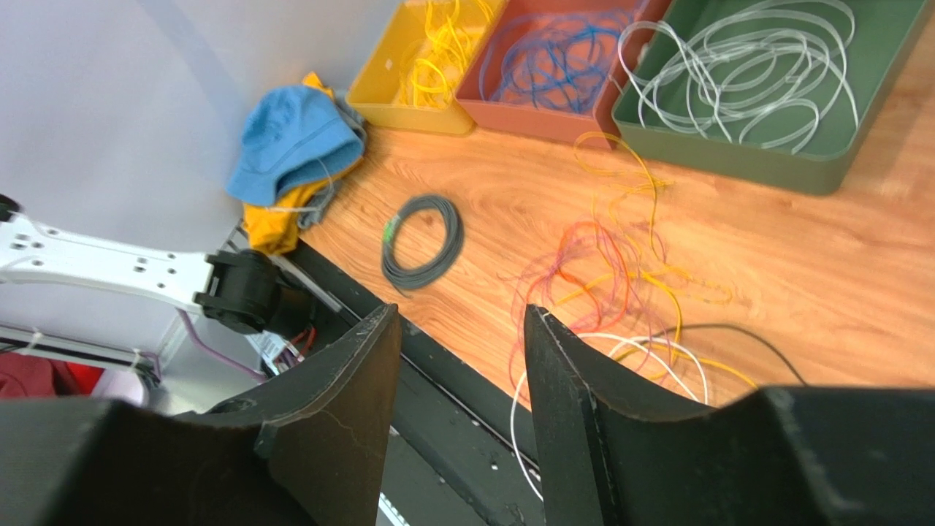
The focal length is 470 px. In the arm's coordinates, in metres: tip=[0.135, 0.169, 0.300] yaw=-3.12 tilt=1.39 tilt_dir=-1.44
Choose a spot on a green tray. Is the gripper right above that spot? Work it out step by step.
Green tray: pixel (809, 172)
Spot straight below the gripper: (652, 427)
Offset right in the image ≈ 0.151 m
Offset up in the image ≈ 0.163 m
Image right, in the arm's axes = (cos(yaw), sin(yaw)) = (cos(-3.12), sin(-3.12)) = (-1.000, -0.022)
Image up, in the arm's axes = (-sin(yaw), cos(yaw)) = (0.022, -1.000)
Move = offset right · image right + offset up · image up = 0.151 · (-1.000, -0.022) + 0.163 · (0.022, -1.000) = (-0.147, -0.166) m
New position = tip + move = (0.135, 0.169) + (-0.147, -0.166) = (-0.012, 0.003) m
Length of the move = √((-0.147)² + (-0.166)²) = 0.222 m
Lined up (within 0.02 m)? 0.222 ≥ 0.02, so no
